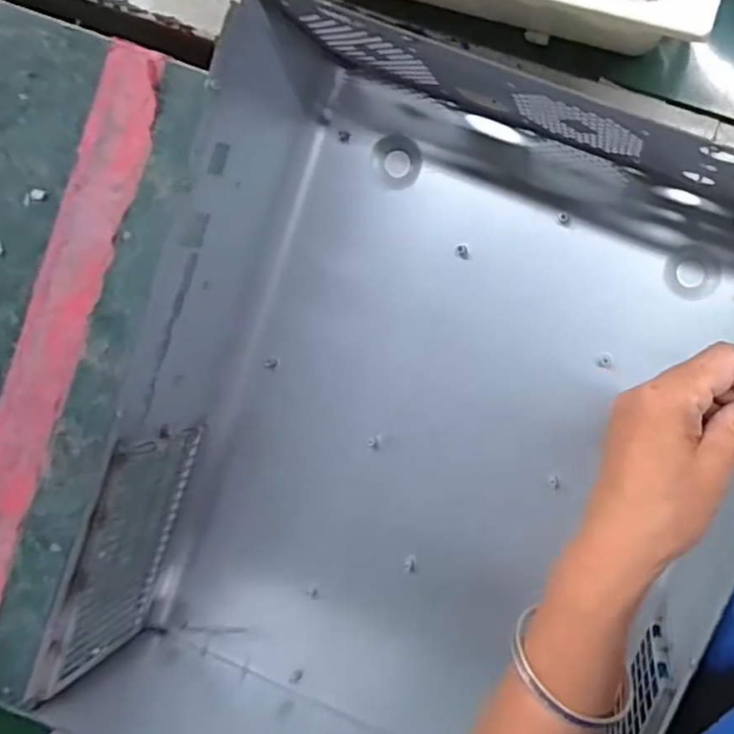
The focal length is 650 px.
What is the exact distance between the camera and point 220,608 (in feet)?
1.677

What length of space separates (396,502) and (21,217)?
1.063ft

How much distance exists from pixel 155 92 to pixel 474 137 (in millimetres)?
215

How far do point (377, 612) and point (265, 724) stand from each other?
11.1 centimetres

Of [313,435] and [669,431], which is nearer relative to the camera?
[669,431]

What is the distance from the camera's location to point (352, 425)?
459 mm

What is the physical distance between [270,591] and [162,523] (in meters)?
0.088

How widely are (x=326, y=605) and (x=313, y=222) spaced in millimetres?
263

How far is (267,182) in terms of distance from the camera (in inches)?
16.27

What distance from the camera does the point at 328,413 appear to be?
1.519ft

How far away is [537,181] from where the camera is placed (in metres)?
0.394

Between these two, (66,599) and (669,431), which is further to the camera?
(66,599)

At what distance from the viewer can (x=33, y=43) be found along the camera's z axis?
1.608 feet

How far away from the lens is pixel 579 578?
264 mm

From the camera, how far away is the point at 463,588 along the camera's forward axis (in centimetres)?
44.0

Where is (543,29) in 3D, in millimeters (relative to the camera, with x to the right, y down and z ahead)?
(113, -210, 388)

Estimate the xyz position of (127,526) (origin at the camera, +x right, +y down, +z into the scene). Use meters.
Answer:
(-0.133, 0.094, 0.430)

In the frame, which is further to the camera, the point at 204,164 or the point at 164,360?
the point at 164,360

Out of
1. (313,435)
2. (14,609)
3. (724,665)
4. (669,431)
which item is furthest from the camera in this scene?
(14,609)

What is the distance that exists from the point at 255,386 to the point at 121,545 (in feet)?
0.400

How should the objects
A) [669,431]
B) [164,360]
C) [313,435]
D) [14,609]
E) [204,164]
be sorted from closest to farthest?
[669,431]
[204,164]
[164,360]
[313,435]
[14,609]

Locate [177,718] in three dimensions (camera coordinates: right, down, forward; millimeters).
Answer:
(-118, 237, 485)

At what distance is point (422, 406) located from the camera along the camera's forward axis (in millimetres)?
444
